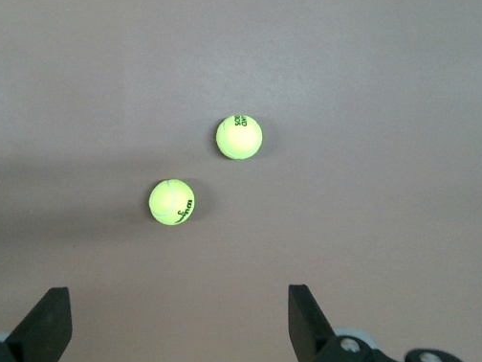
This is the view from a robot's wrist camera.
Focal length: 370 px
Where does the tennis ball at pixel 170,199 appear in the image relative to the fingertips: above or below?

above

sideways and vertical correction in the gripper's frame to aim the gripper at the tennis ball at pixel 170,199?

left: 3.4 centimeters, down: 4.3 centimeters

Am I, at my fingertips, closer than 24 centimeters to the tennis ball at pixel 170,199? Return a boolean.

false

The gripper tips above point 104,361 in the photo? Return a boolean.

true

